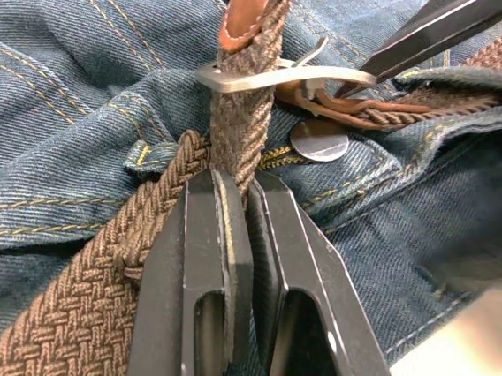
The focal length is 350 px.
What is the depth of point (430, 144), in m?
0.098
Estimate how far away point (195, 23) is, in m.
0.126
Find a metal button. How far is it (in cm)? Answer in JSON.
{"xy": [319, 139], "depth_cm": 10.5}
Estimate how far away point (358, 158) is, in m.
0.102
